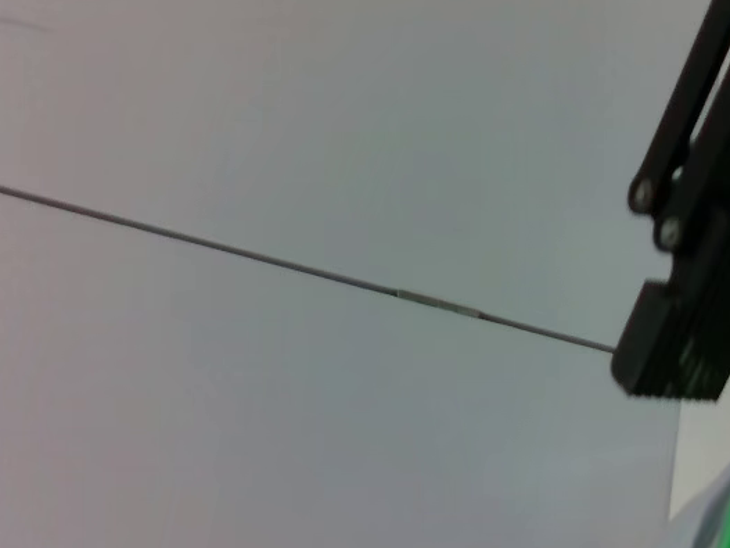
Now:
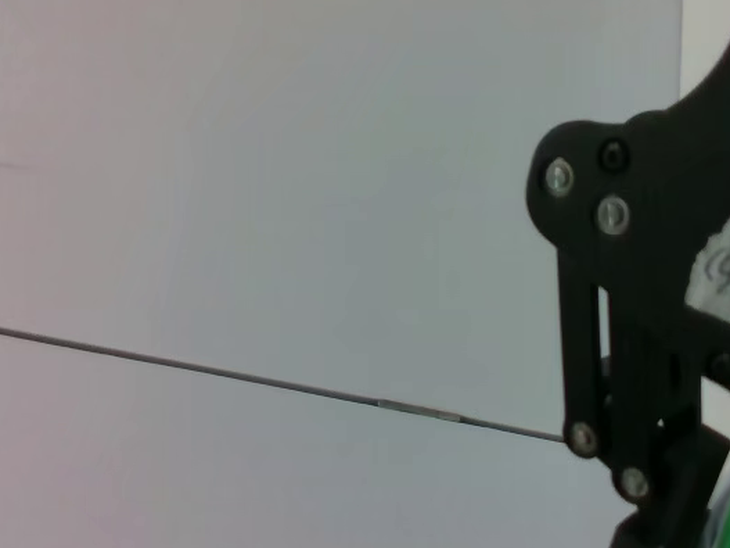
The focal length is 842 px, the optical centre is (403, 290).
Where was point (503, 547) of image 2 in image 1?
[515, 444]
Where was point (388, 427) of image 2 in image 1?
[406, 319]
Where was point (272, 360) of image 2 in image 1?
[290, 242]
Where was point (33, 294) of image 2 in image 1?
[45, 157]
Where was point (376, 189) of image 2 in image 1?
[407, 70]
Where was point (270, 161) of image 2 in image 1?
[297, 33]
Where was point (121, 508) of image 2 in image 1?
[131, 380]
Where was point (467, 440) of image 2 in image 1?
[486, 337]
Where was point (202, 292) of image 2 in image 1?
[221, 166]
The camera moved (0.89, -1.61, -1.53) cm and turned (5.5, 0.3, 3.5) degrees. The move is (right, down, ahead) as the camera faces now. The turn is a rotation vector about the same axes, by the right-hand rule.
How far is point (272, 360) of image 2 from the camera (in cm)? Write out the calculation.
Same point in image 1: (290, 242)
Lens distortion: small
With the camera's turn undone = (290, 242) rotated by (-5.5, -0.3, -3.5) degrees = (285, 330)
Shift in y = 330 - 360 = -30 px
Pixels from centre = 330 - 290 = 40 px
Depth = (focal length × move down - pixels from centre × move ahead) / shift = (842 × (-1.61) - 40 × (-1.53)) / (-30) = (-1355.62 - (-61.2)) / (-30) = -1294.42 / (-30) = 43.1 cm
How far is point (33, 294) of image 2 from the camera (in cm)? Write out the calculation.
Same point in image 1: (45, 157)
Lens distortion: small
With the camera's turn undone = (45, 157) rotated by (-5.5, -0.3, -3.5) degrees = (38, 261)
Shift in y = 261 - 294 = -33 px
Pixels from centre = 261 - 290 = -29 px
Depth = (focal length × move down - pixels from centre × move ahead) / shift = (842 × (-1.61) - (-29) × (-1.53)) / (-33) = (-1355.62 - 44.37) / (-33) = -1399.99 / (-33) = 42.4 cm
